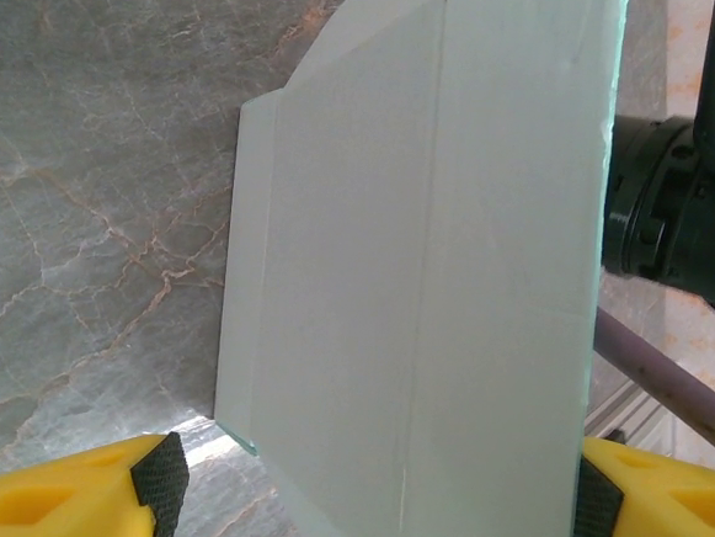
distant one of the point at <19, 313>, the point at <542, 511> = The point at <19, 313>.
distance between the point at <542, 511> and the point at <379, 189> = 3.1 inches.
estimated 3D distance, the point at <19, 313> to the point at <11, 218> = 1.4 inches.
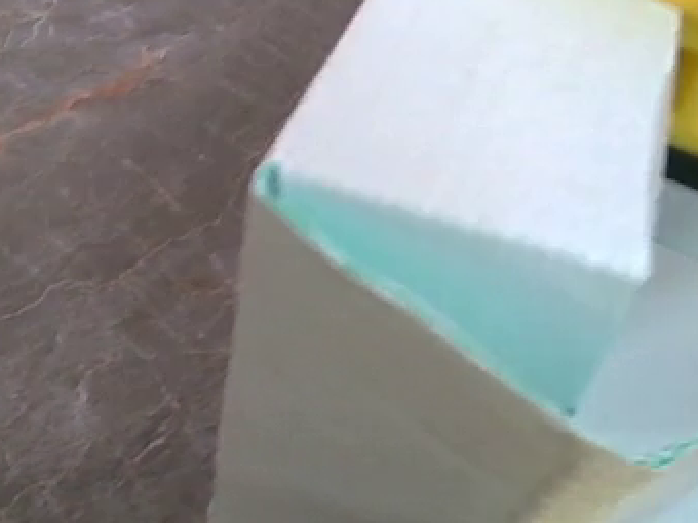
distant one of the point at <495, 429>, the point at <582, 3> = The point at <582, 3>.
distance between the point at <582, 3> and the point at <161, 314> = 4.8 inches.
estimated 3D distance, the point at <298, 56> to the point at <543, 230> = 7.7 inches.
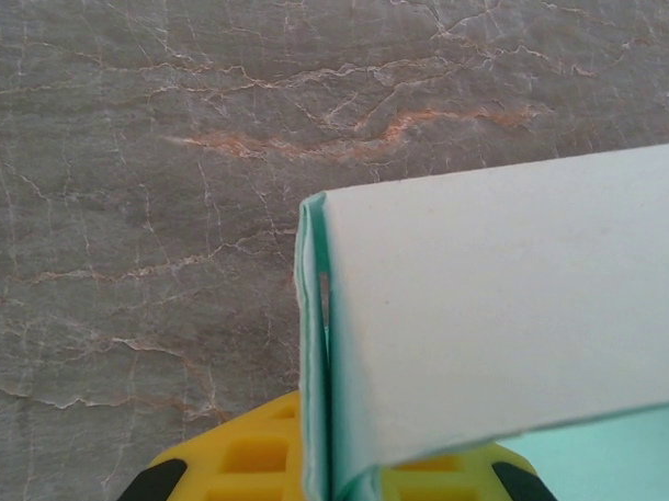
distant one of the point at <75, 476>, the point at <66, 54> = The point at <66, 54>.
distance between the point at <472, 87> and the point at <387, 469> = 8.0 inches.
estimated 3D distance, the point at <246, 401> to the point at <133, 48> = 5.8 inches.
